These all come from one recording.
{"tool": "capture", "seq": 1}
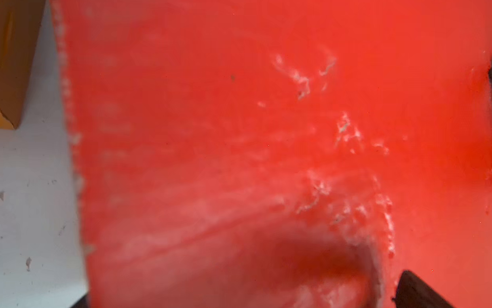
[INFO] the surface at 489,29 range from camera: 7.6 in.
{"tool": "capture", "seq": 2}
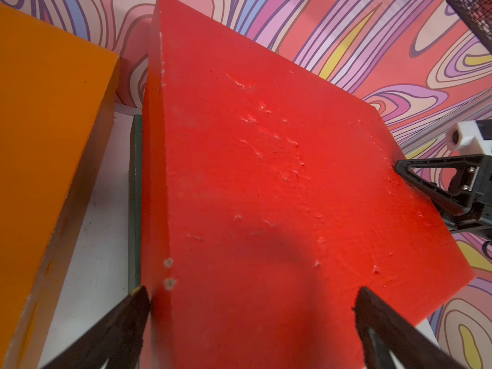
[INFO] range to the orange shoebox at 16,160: 6.5 in.
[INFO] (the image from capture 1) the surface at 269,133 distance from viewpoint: 3.1 in.
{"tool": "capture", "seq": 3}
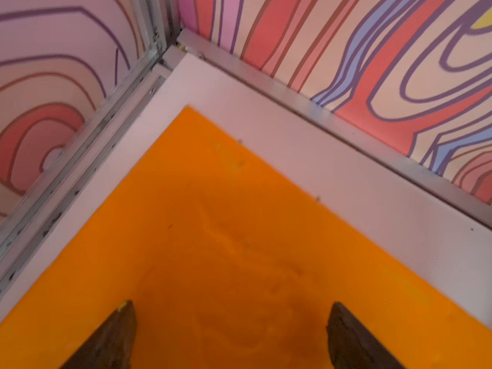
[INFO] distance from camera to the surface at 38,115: 8.5 in.
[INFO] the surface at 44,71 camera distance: 7.9 in.
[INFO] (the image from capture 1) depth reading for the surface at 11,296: 9.7 in.
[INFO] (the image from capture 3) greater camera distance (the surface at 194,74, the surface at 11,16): The surface at 194,74.
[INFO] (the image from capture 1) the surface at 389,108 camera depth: 4.6 in.
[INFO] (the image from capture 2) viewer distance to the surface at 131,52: 12.8 in.
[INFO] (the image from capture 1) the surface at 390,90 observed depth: 4.7 in.
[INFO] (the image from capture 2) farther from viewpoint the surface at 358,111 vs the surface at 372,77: The surface at 372,77.
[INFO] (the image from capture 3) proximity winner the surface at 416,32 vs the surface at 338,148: The surface at 416,32.
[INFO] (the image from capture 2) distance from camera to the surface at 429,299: 6.8 in.
